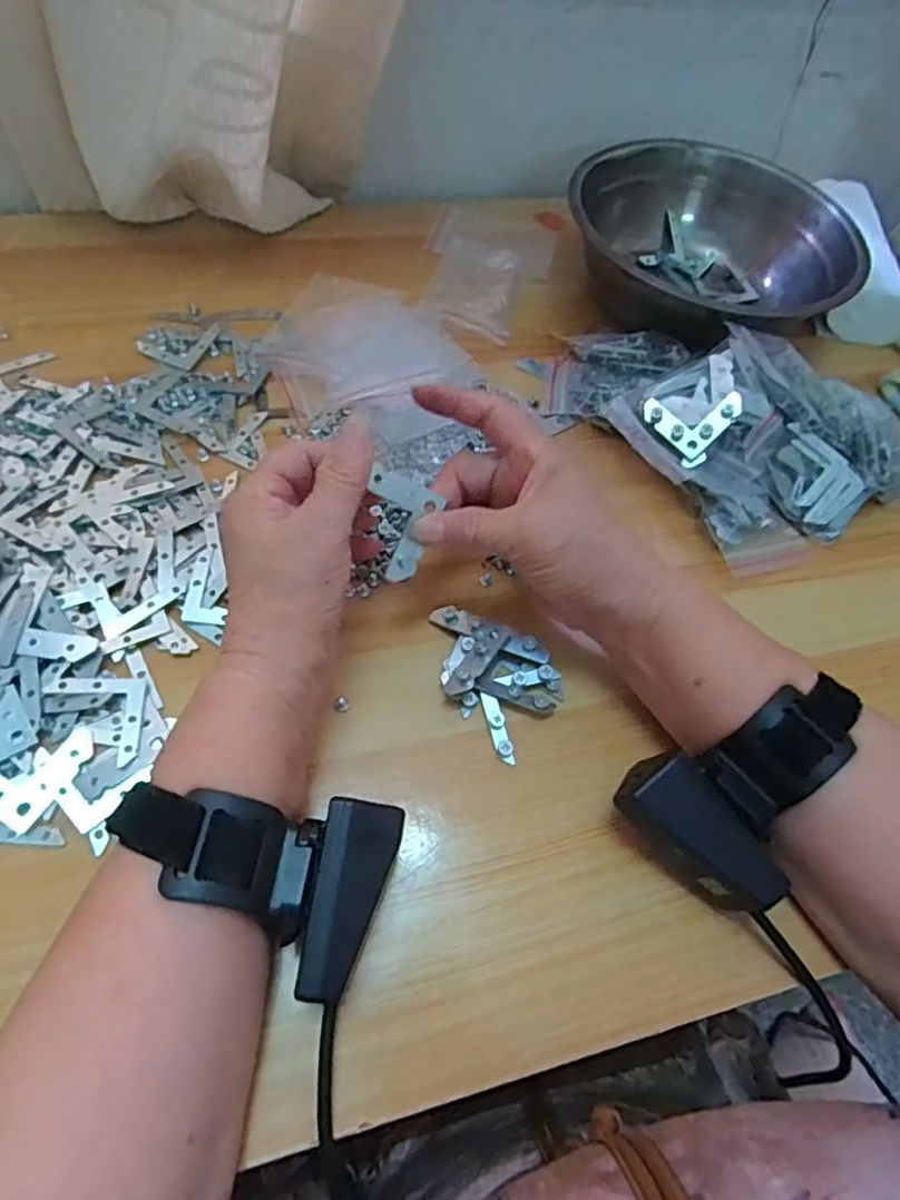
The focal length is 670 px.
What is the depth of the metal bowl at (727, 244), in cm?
51.0
